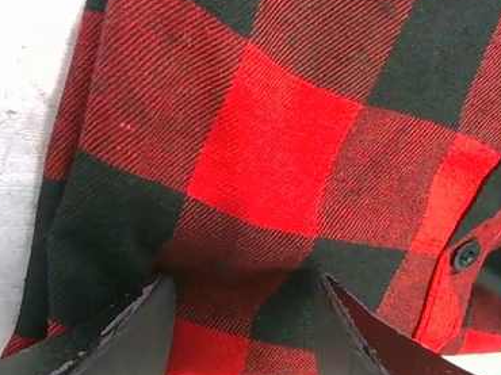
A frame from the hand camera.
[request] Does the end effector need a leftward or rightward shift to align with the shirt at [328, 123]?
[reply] right
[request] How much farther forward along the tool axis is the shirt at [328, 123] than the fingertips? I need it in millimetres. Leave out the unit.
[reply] 38
